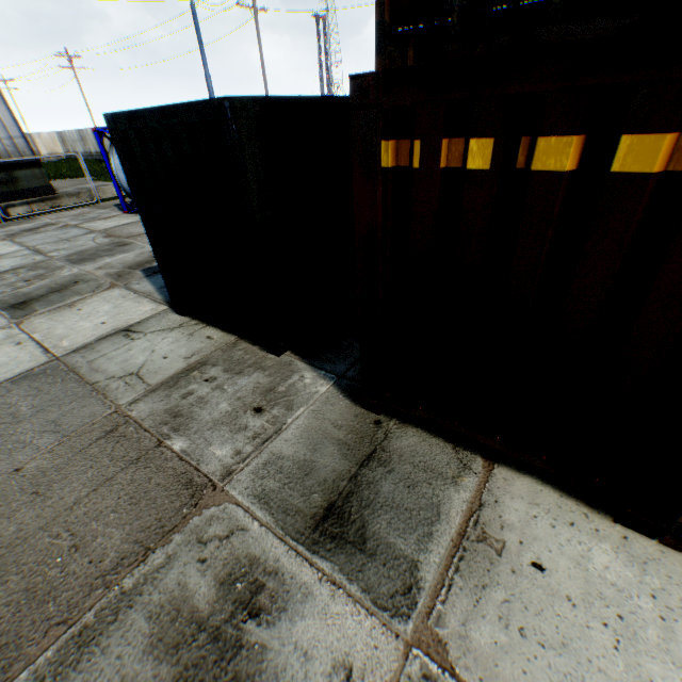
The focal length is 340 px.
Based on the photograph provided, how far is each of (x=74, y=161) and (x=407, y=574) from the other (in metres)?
60.1

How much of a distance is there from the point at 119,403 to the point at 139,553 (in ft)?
6.88

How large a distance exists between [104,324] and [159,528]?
4475mm

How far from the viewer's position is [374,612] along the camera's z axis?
2.28 metres

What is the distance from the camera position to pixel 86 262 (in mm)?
8953

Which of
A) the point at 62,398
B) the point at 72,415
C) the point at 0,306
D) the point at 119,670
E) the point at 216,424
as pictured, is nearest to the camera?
the point at 119,670

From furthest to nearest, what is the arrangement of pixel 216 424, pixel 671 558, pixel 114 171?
pixel 114 171 → pixel 216 424 → pixel 671 558

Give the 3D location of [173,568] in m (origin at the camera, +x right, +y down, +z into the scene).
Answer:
(-1.27, 1.73, 2.59)

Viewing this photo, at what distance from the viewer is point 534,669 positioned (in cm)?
201

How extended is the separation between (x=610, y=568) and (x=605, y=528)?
1.04 ft

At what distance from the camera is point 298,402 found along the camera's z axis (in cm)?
403

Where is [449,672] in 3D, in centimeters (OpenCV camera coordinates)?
(64, 196, 202)

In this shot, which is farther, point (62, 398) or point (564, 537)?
point (62, 398)

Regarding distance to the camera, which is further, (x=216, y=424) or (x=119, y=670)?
(x=216, y=424)

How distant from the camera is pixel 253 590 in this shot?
243 centimetres

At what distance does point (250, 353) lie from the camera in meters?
4.95

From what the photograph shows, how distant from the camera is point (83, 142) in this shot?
1864 inches

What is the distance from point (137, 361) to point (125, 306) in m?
2.23

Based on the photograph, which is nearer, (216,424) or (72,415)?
(216,424)

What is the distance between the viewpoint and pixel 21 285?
25.8 ft

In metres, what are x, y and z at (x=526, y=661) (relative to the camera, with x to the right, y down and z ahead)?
(1.11, 1.91, 2.04)

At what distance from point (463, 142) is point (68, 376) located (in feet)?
18.1

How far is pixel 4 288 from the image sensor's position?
7.75 m
